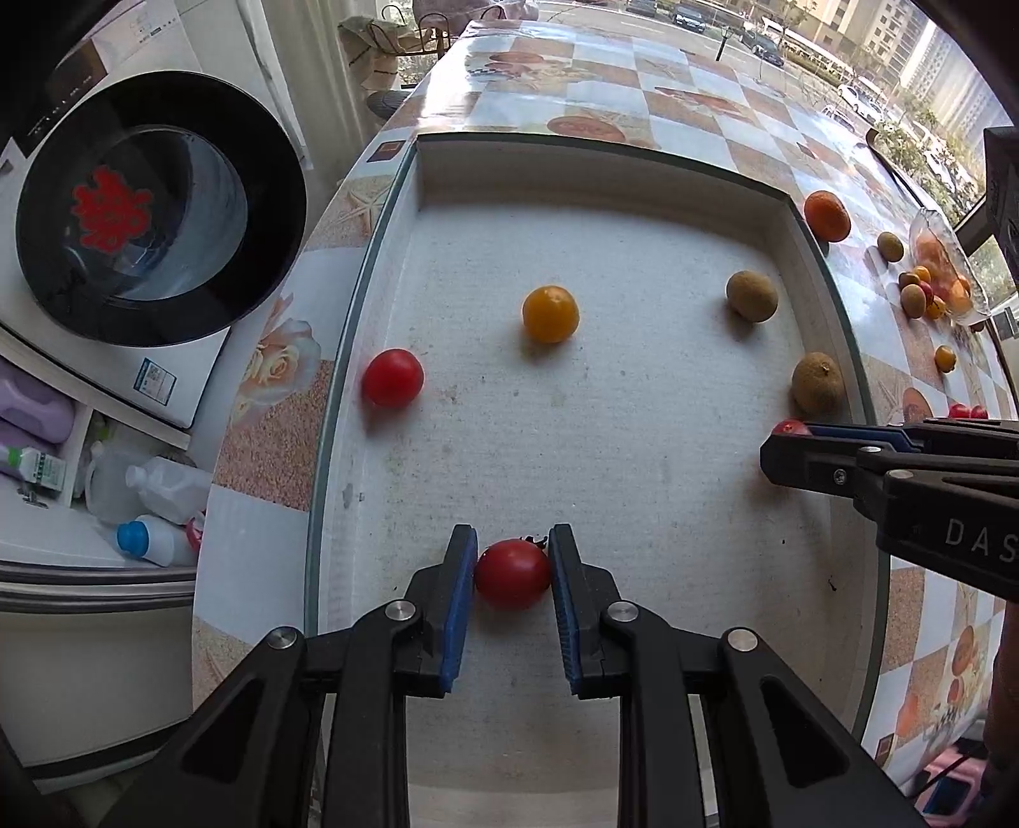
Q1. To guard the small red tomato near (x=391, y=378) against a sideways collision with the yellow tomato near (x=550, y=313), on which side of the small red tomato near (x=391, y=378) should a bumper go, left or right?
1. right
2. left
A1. 1

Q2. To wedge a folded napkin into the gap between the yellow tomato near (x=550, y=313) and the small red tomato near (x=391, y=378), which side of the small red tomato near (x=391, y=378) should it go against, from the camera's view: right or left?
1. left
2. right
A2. 2

